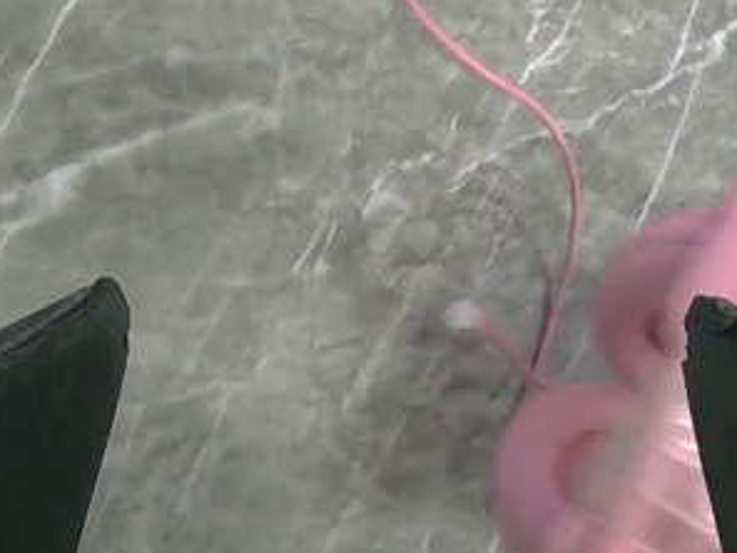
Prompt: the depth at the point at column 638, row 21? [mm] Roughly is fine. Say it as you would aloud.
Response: five hundred thirteen millimetres

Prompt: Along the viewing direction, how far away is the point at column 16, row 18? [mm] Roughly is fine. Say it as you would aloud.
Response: three hundred forty-eight millimetres

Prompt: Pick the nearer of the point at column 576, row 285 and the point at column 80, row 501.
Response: the point at column 80, row 501

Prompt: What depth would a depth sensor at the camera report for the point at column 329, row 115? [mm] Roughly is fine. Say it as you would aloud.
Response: four hundred sixteen millimetres

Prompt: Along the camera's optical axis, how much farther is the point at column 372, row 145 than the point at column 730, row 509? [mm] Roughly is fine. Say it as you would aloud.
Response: three hundred two millimetres

